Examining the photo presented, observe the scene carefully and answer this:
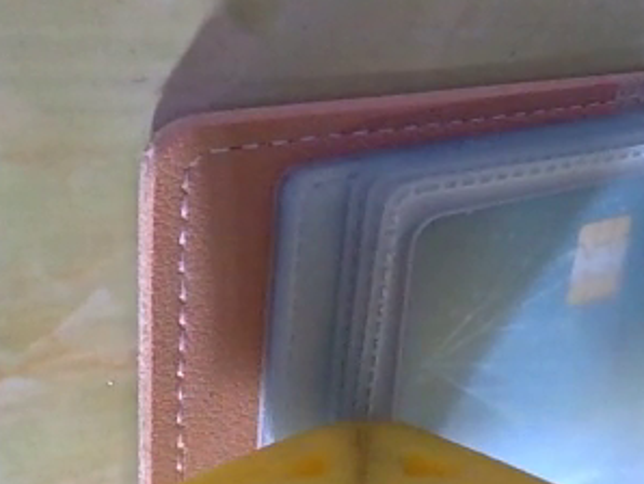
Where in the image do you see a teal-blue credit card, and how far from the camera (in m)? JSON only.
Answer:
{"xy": [569, 281], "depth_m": 0.098}

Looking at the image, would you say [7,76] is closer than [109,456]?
Yes

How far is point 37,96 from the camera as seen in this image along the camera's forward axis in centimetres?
7.0

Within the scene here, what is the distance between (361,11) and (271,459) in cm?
4.4

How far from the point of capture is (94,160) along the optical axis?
7.6 centimetres

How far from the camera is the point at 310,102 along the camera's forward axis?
84 millimetres

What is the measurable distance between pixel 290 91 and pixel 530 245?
0.031 m

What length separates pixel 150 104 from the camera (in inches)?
2.98

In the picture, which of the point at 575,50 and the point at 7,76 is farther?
the point at 575,50

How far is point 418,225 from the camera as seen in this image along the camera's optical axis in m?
0.084

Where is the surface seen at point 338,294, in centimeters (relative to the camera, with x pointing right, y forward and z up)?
(0.2, 8.6, -0.5)

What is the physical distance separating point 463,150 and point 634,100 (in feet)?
0.101

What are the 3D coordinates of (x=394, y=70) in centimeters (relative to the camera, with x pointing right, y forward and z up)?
(0.8, 8.7, 1.8)

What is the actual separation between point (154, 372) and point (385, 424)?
25 millimetres

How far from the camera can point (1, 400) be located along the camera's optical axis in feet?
0.273

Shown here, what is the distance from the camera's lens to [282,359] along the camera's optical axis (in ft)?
0.287

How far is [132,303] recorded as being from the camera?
8.5 cm
